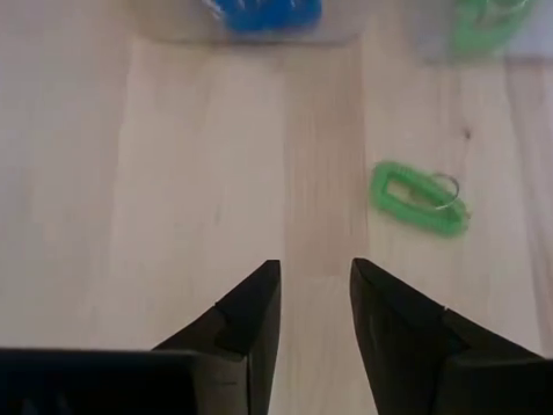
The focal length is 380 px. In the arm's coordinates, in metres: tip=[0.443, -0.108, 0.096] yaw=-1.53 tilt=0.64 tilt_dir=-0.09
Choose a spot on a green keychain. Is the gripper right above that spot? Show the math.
Green keychain: pixel (437, 216)
Going straight down, the gripper lands at: (272, 298)
Offset right in the picture ≈ 0.094 m
Offset up in the picture ≈ 0.045 m
Picture right, in the arm's axes = (cos(yaw), sin(yaw)) = (cos(-1.53), sin(-1.53)) = (0.041, -0.999)
Picture up, in the arm's axes = (-sin(yaw), cos(yaw)) = (0.999, 0.041)
Move = offset right × picture right + offset up × picture up = 0.094 × (0.041, -0.999) + 0.045 × (0.999, 0.041) = (0.049, -0.092) m
New position = tip + move = (0.443, -0.108) + (0.049, -0.092) = (0.492, -0.200) m
Length of the move = √(0.049² + (-0.092)²) = 0.104 m
Lined up (within 0.02 m)? 0.104 ≥ 0.02, so no
